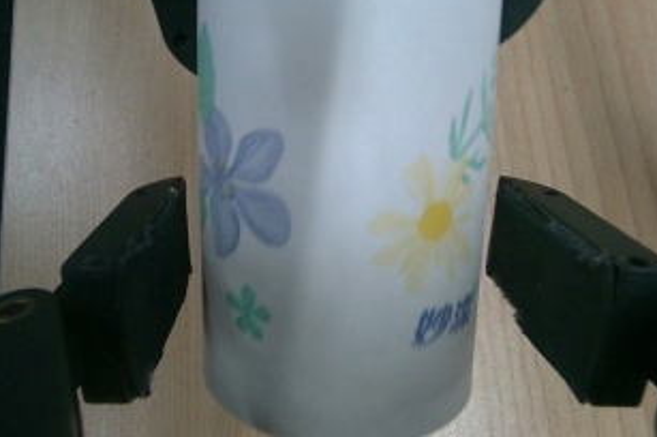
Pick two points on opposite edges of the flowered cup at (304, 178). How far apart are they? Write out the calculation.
True size ≈ 4.1 cm
Opposite edges: (202, 178), (486, 178)
Size in the image = 486 − 202 = 284 px
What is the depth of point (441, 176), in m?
0.061
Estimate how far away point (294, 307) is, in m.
0.063
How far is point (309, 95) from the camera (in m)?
0.057
